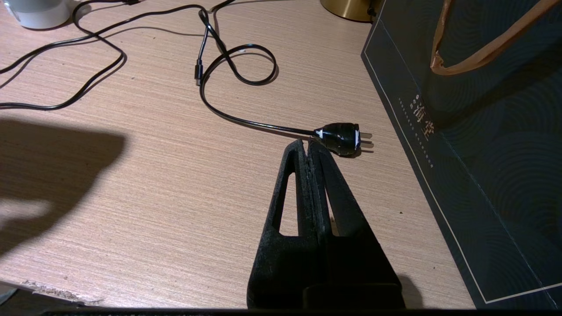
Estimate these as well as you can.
- The point at [187, 224] — depth in mm? No need to be exact. Answer in a sentence.
- It's roughly 230 mm from the lens.
- The point at [86, 271] — depth in mm? No need to be exact. Answer in a sentence.
- It's roughly 206 mm from the lens.
- The point at [74, 228] — depth in mm? No need to be exact. Answer in a sentence.
- It's roughly 223 mm from the lens.
- The point at [171, 166] — depth in mm? No need to be exact. Answer in a sentence.
- It's roughly 258 mm from the lens.
